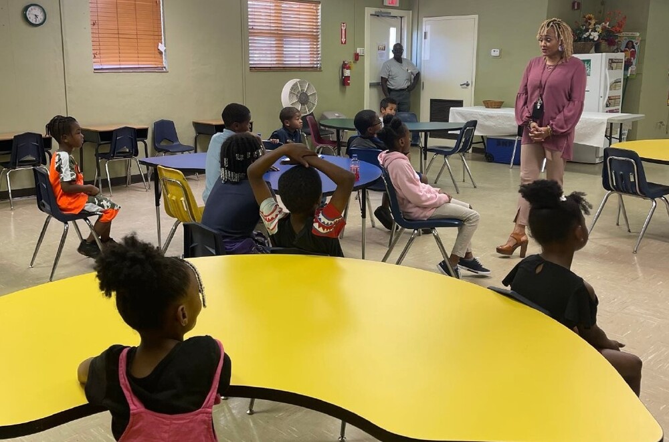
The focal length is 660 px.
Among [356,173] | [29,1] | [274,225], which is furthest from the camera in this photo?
[29,1]

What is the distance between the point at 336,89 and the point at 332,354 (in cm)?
871

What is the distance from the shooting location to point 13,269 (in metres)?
4.43

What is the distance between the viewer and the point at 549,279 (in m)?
2.02

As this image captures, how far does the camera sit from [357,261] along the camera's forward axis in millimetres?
2199

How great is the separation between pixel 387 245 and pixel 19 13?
453 centimetres

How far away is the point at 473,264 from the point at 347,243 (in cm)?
116

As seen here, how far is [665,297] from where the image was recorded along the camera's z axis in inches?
153

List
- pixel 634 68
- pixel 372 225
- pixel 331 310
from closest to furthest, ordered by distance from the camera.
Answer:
pixel 331 310 < pixel 372 225 < pixel 634 68

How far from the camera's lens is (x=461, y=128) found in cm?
716

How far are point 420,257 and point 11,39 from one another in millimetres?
4771

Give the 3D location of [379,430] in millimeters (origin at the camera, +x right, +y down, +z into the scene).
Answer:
(86, 399, 1249)

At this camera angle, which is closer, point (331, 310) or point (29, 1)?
point (331, 310)

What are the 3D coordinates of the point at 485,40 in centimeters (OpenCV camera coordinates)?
(231, -277, 1005)

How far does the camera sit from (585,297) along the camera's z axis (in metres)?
1.95

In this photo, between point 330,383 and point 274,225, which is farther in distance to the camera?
point 274,225

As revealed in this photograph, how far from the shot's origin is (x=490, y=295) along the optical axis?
6.23 ft

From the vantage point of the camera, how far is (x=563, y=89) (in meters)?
4.48

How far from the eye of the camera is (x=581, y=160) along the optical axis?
29.1ft

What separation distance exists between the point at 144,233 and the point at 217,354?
13.7 ft

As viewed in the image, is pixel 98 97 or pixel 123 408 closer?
pixel 123 408

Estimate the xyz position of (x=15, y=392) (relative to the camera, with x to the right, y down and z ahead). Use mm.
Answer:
(-672, 360, 1380)

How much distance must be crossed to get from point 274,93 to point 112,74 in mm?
2404
